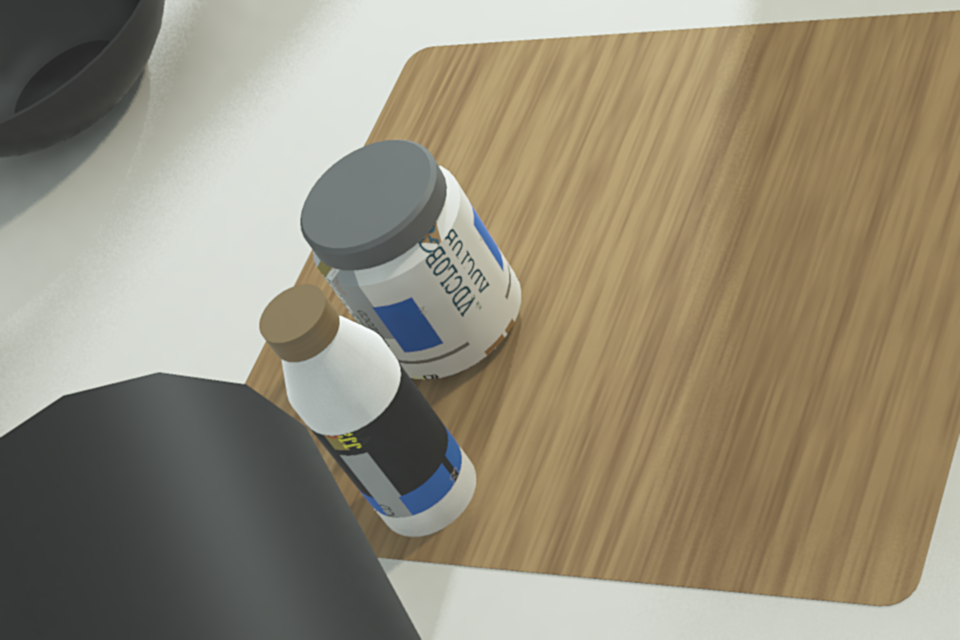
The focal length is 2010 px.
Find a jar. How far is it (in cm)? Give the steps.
Pixel: (411, 257)
Edges: (342, 157), (478, 361)
Size in pixels = sqrt((478 - 342)^2 + (361 - 157)^2) = 245 px
True size ≈ 11.1 cm
Depth = focal length * true size / size in pixels = 2010 * 11.1 / 245 = 91.1 cm
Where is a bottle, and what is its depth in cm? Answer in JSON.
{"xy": [368, 413], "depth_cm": 81.8}
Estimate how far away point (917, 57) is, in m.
0.934
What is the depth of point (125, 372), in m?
1.033
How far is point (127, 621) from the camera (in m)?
0.412
